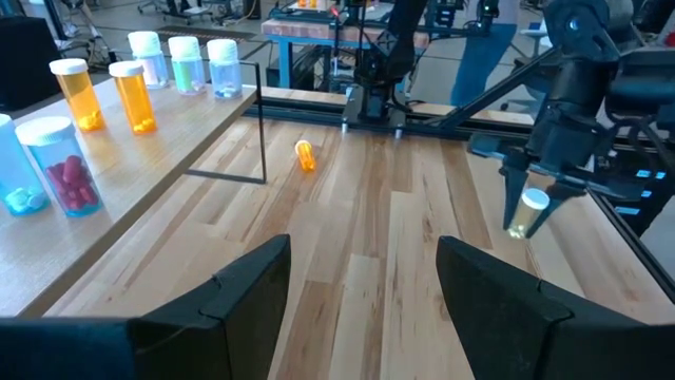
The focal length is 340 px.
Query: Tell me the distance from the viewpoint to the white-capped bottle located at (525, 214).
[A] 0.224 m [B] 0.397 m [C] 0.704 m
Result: B
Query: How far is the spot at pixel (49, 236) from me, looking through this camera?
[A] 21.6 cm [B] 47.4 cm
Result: A
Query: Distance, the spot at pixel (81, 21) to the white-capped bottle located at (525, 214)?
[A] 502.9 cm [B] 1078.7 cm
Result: A
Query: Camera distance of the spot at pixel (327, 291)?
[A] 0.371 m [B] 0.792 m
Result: A
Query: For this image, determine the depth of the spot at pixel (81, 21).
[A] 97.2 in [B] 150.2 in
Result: B
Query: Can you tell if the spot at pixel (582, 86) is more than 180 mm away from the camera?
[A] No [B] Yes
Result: B
